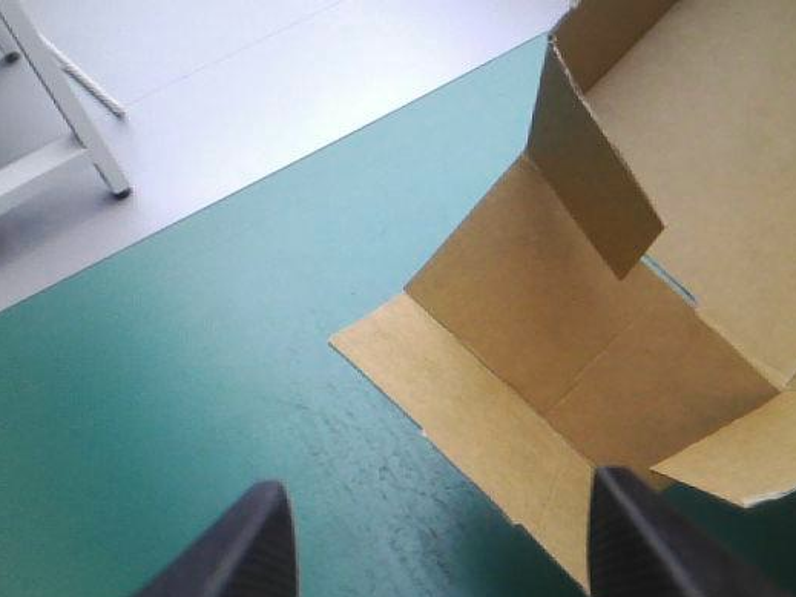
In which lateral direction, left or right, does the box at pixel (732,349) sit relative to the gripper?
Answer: right
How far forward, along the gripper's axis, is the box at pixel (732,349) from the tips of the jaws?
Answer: 27.9 centimeters
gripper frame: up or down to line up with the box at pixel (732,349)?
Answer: down
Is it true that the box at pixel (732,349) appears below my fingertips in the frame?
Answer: no
